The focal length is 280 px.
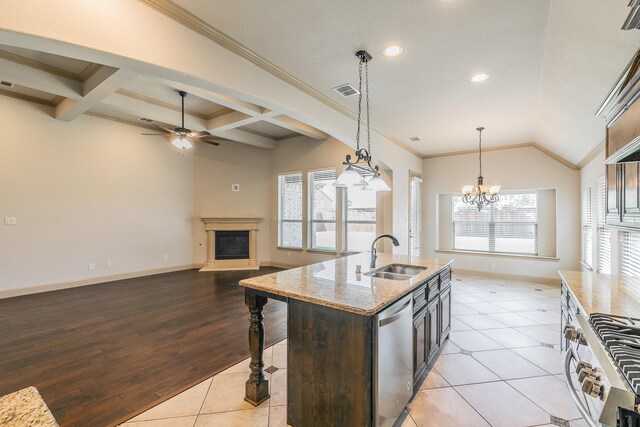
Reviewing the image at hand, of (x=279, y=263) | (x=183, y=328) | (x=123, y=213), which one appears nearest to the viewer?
(x=183, y=328)

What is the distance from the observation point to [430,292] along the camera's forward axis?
2561mm

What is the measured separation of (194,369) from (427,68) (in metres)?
3.80

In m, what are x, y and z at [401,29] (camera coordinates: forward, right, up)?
(2.40, 0.69, 1.55)

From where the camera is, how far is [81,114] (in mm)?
5379

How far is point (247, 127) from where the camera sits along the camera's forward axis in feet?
22.2

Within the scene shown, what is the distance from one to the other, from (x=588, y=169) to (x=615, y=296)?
386 cm

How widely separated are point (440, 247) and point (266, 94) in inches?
230

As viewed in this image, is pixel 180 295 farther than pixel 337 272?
Yes

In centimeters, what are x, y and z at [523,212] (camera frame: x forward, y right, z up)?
(628, 449, 2)

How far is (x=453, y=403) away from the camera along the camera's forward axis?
2232mm

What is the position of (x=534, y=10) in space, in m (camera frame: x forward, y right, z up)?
(2.16, 1.63, 1.54)

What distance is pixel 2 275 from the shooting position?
4.70 metres

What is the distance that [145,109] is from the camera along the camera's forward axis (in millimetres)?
4984

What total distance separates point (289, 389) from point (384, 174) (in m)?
4.52

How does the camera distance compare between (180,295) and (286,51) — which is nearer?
(286,51)

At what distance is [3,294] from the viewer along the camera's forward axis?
185 inches

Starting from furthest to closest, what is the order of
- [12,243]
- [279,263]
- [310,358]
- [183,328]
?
[279,263] > [12,243] > [183,328] > [310,358]

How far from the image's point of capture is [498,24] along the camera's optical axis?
2328 millimetres

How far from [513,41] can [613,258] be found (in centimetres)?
306

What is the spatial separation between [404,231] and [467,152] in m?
2.43

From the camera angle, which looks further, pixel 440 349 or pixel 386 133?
pixel 386 133

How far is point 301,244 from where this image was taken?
24.4ft
